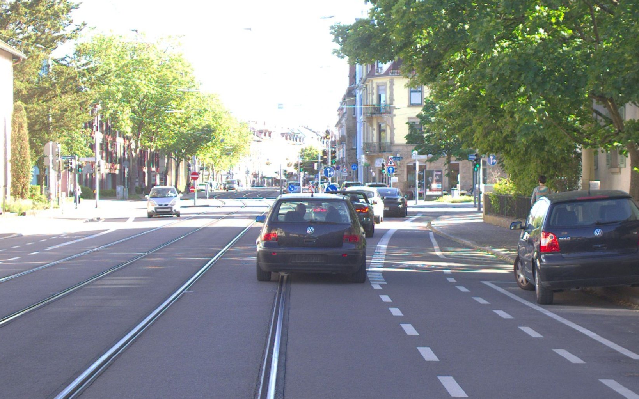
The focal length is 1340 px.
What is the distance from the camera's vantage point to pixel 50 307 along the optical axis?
16867mm

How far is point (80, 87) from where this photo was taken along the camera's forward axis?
6773 cm

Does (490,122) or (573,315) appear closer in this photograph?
(573,315)

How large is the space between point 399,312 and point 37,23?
53266mm

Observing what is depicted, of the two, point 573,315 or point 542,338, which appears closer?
point 542,338

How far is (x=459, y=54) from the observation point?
28.9 meters

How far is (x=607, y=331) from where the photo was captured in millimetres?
14557

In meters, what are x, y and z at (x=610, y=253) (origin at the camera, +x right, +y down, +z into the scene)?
(3.74, 0.69, 17.15)

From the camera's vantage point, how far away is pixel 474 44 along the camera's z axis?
27055mm

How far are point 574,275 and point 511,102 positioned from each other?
1352cm

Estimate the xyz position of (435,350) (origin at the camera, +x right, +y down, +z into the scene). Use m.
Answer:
(1.09, 1.40, 12.54)

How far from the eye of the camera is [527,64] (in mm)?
25279

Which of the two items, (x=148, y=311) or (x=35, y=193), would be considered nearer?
(x=148, y=311)

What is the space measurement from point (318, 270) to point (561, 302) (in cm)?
399

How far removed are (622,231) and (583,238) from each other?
0.56 meters

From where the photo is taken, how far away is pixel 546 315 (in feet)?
53.2

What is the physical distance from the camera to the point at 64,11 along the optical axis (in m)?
66.5

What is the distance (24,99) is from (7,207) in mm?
9609

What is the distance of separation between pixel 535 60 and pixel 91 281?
9.62 m

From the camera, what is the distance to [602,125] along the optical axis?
35.3 metres

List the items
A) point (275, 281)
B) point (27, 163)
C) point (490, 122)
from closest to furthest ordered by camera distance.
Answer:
point (275, 281), point (490, 122), point (27, 163)

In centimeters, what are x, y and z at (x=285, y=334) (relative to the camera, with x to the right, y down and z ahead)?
(-35, 140, 1393)

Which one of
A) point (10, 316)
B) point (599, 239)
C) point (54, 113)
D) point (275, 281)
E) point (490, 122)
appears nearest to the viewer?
point (10, 316)
